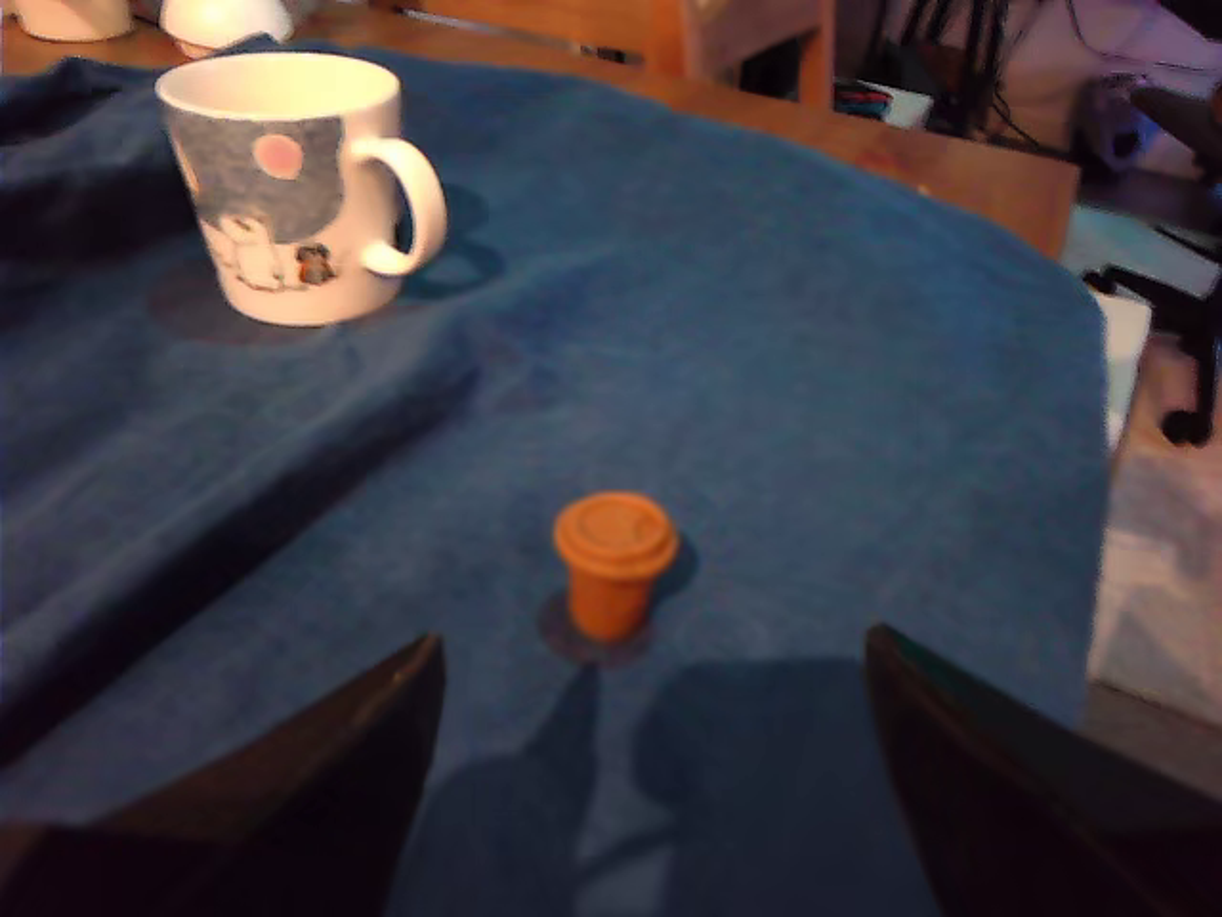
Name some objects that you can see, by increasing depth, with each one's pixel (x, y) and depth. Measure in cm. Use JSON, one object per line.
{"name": "white mug", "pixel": [312, 207], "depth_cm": 30.5}
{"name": "blue tablecloth", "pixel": [856, 400], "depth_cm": 30.6}

